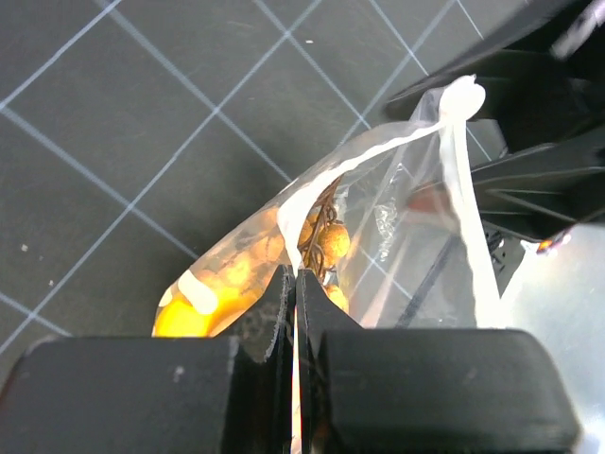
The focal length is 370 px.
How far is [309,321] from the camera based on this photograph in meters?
0.087

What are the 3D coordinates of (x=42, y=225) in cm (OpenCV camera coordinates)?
(-19.1, -0.3, 26.9)

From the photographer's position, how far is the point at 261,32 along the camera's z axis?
336 millimetres

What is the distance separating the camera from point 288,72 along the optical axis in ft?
1.142

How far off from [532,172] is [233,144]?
23.8 centimetres

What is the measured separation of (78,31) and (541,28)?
0.996 feet

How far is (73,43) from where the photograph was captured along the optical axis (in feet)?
0.898

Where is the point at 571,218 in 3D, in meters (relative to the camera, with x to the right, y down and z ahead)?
(0.132, -0.005, 0.180)

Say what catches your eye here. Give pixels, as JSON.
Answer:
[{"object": "white zipper strip", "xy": [377, 151]}]

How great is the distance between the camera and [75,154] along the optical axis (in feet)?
0.907

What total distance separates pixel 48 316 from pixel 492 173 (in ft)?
1.008

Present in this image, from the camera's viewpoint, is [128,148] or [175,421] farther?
[128,148]

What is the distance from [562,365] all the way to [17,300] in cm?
67.2

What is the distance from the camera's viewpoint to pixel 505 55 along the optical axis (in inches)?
7.28

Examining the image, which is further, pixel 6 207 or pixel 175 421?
pixel 6 207

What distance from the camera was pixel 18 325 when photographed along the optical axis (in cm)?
26.5

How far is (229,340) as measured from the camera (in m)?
0.034

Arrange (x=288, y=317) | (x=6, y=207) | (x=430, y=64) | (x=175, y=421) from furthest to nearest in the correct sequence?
(x=430, y=64)
(x=6, y=207)
(x=288, y=317)
(x=175, y=421)
